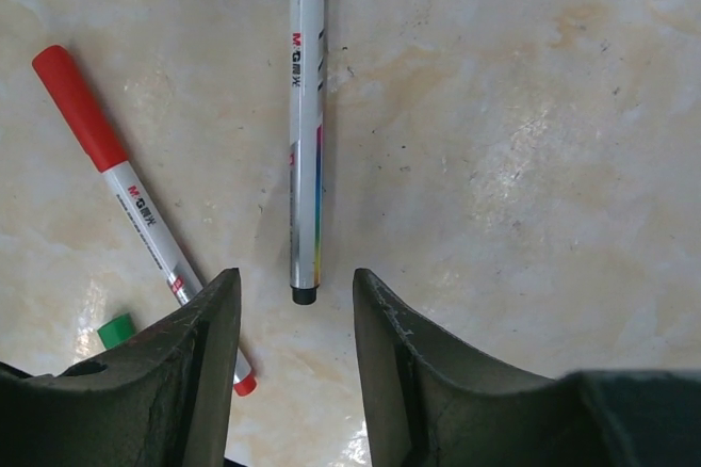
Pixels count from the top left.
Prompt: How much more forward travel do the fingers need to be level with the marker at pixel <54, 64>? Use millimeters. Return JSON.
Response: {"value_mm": 51}

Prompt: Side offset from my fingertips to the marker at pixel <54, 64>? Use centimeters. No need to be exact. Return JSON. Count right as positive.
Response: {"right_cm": -8}

